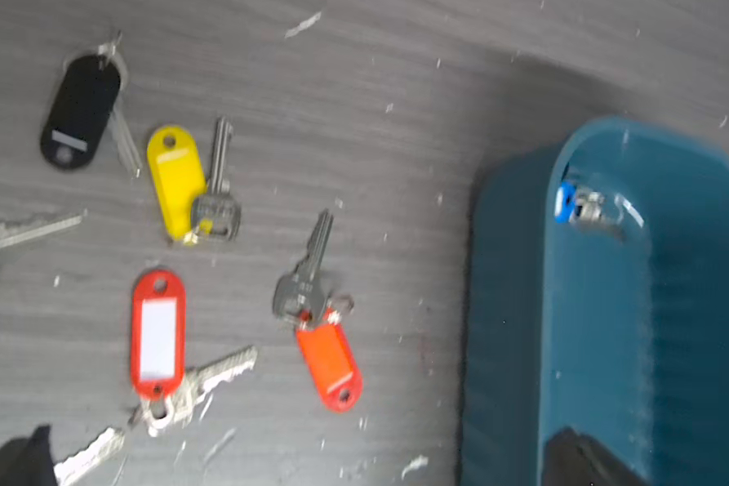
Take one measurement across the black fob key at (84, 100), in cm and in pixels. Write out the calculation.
True span ≈ 4.8 cm
Edge pixels: (58, 168), (102, 55)
Span in the image = √((102 - 58)² + (168 - 55)²) = 121 px
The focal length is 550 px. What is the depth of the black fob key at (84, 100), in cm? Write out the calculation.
Depth = focal length × true span / span in the image = 550 × 4.8 / 121 = 21.8 cm
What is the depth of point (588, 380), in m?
0.32
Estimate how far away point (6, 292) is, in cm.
21.4
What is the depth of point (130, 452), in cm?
22.4
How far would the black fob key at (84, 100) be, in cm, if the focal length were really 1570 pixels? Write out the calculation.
Depth = focal length × true span / span in the image = 1570 × 4.8 / 121 = 62.3 cm
